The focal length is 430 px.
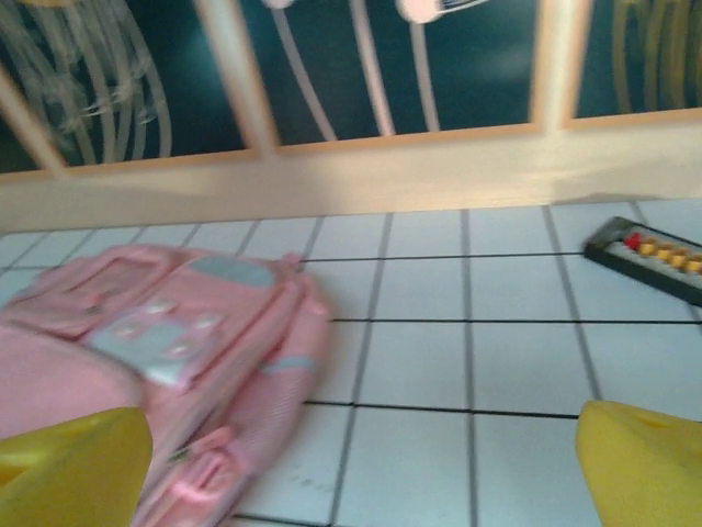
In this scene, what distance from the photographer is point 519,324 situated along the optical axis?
16.40 inches

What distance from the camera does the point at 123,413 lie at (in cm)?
8.6

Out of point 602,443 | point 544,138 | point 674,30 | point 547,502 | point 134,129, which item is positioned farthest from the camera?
point 134,129

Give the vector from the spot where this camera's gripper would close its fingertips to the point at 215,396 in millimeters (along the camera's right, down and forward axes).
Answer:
(-109, 67, 248)

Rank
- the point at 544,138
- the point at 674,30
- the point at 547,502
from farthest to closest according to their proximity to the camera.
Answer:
the point at 544,138, the point at 674,30, the point at 547,502

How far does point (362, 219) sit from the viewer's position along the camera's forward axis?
60.1cm

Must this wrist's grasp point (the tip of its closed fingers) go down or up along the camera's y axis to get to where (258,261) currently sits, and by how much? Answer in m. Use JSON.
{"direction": "up", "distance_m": 0.041}

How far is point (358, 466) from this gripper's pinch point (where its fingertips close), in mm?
275

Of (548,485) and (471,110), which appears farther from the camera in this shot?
(471,110)

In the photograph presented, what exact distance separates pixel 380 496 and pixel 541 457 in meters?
0.123

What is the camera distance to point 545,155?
0.509 metres

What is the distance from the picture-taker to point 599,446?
0.085m

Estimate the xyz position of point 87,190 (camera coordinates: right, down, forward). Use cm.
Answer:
(-41.3, -12.2, 67.4)

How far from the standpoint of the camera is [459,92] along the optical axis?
0.481 m

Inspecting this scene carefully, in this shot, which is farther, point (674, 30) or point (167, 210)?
point (167, 210)

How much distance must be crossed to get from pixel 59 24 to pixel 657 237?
71.5 centimetres

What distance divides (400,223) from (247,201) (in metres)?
0.228

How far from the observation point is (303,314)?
412mm

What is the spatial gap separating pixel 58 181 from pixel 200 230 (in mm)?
242

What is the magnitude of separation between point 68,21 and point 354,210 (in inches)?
16.18

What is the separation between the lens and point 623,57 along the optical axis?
1.413 feet

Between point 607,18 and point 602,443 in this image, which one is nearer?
point 602,443

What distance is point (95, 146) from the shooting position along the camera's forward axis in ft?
2.024

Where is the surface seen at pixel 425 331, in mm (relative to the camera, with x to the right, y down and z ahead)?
(74, 62, 432)

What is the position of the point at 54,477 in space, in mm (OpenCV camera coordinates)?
(-46, 32, 66)

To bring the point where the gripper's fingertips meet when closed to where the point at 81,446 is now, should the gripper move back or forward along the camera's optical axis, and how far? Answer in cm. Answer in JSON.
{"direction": "back", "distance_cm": 2.0}

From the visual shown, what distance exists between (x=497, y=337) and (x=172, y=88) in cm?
48.1
